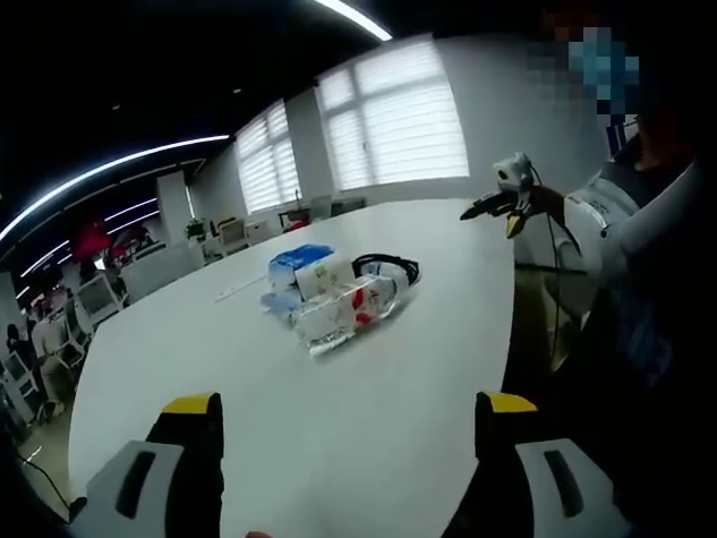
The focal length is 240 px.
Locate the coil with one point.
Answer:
(387, 269)

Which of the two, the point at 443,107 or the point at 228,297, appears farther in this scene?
the point at 443,107

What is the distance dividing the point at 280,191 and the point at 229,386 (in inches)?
159.43

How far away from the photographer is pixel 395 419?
171 millimetres

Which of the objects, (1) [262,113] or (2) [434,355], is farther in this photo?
(1) [262,113]

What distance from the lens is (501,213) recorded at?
469mm

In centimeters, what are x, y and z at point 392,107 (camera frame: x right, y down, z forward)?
(37.7, -180.6, 221.6)

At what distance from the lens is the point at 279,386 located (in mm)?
228

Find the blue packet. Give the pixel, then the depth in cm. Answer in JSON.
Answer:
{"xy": [297, 261], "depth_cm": 48.6}

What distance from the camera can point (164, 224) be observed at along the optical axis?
451.6 centimetres

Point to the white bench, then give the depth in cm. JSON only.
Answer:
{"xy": [336, 417], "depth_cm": 18.2}

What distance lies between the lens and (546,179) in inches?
61.91

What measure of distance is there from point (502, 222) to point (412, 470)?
2.860 feet

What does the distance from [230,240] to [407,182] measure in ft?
7.855

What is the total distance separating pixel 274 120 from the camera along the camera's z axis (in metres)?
3.315

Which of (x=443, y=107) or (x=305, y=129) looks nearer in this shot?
(x=443, y=107)

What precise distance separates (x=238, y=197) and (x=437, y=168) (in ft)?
13.754

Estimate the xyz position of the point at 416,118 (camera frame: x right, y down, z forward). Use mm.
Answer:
(607, -1601, 2133)

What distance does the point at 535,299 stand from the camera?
1.562 m

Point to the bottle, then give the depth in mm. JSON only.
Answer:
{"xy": [342, 313], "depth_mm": 284}

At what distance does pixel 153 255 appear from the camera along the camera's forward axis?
35.77 inches
